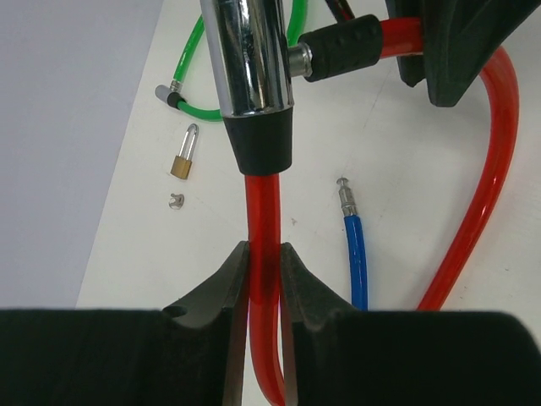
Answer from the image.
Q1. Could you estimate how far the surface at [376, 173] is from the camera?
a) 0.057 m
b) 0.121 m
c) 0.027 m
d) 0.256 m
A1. d) 0.256 m

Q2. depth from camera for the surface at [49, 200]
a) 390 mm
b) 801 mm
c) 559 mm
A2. c) 559 mm

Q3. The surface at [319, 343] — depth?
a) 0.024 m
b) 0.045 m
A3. b) 0.045 m

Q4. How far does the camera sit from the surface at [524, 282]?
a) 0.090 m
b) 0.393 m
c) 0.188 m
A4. c) 0.188 m

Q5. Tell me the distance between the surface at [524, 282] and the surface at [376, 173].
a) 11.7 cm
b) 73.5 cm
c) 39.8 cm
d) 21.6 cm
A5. a) 11.7 cm

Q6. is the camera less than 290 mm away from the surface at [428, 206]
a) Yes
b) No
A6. a) Yes

